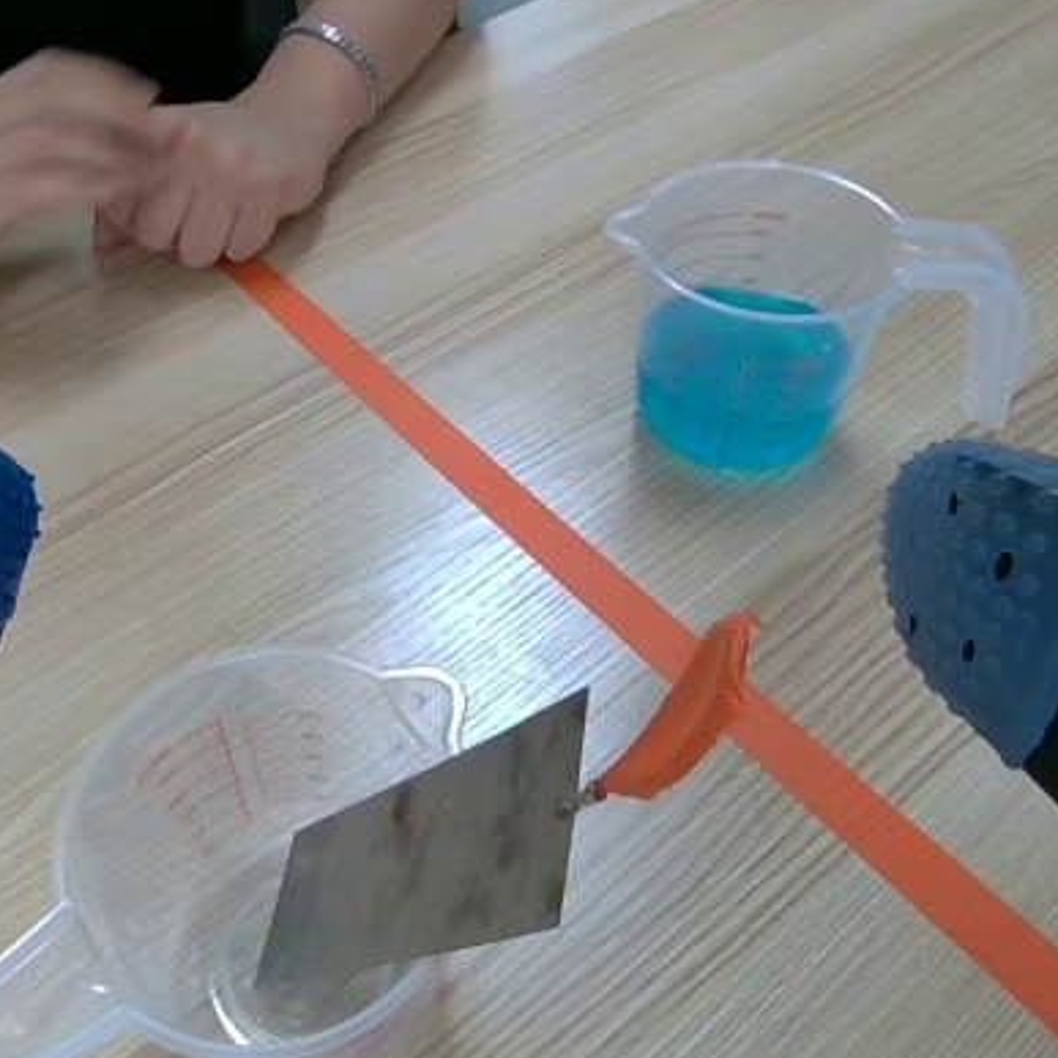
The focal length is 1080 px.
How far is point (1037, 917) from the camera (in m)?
0.290
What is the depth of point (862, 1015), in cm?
27.7
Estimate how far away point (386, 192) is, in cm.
55.4
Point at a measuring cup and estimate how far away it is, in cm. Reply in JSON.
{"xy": [777, 263], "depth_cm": 41.9}
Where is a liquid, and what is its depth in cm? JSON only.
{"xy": [739, 392], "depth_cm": 36.8}
